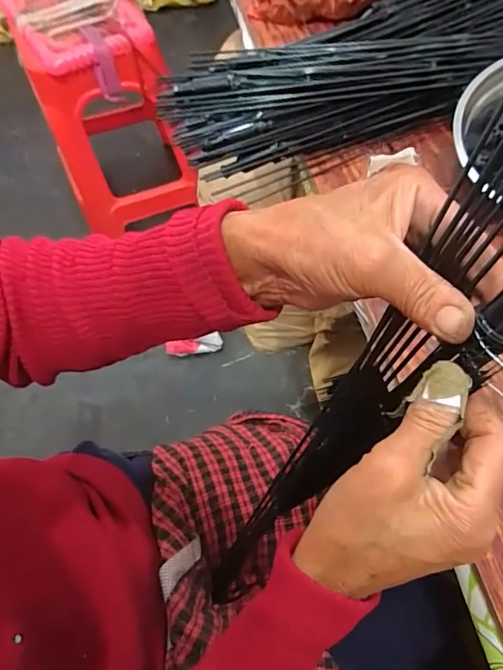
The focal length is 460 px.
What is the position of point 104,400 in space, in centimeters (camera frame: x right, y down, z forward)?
(-36.7, 19.7, 129.2)

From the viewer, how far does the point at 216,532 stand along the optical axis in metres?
0.481

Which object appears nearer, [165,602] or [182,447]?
[165,602]

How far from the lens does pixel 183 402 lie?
1275 mm

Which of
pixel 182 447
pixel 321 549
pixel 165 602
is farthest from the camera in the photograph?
pixel 182 447

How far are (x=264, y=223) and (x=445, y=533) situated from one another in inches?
6.80

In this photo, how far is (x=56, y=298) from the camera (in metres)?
0.317

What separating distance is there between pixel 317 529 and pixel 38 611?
17.9 centimetres

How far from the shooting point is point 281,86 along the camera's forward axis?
568 millimetres

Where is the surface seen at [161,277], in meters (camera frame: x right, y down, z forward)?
(-0.047, -0.027, 0.290)

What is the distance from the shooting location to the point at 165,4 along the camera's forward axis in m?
2.357

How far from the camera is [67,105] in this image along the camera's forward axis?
4.243 ft

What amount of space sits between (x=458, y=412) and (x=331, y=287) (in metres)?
0.086

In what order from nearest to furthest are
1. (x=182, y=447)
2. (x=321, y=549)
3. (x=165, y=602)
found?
(x=321, y=549) → (x=165, y=602) → (x=182, y=447)

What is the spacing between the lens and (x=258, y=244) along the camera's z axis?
249 millimetres

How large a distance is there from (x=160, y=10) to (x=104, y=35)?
4.466 feet

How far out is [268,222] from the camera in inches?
9.67

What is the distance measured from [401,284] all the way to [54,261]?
0.218 metres

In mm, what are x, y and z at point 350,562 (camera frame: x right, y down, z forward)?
(44, 101, 182)

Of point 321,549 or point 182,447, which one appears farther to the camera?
point 182,447

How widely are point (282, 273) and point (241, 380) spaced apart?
41.24 inches

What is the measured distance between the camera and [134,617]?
1.146 ft
